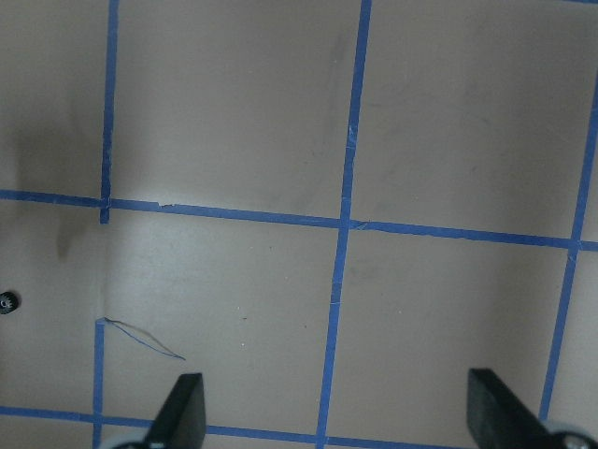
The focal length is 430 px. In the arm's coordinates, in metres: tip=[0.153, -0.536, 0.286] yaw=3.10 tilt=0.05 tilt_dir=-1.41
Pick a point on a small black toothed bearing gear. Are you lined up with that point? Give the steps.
Small black toothed bearing gear: pixel (9, 299)
Where the gripper would land: (316, 261)
Gap right in the picture ≈ -0.320 m
Gap up in the picture ≈ -0.031 m
Picture right, in the arm's axes = (cos(yaw), sin(yaw)) = (cos(3.10), sin(3.10)) = (-0.999, 0.042)
Picture up, in the arm's axes = (-sin(yaw), cos(yaw)) = (-0.042, -0.999)
Move = gap right * picture right + gap up * picture up = -0.320 * (-0.999, 0.042) + (-0.031) * (-0.042, -0.999) = (0.321, 0.018) m
Goal = tip + move = (0.153, -0.536) + (0.321, 0.018) = (0.474, -0.518) m
Distance to move = sqrt(0.321^2 + 0.018^2) = 0.322 m
Lined up (within 0.02 m)? 0.322 >= 0.02, so no
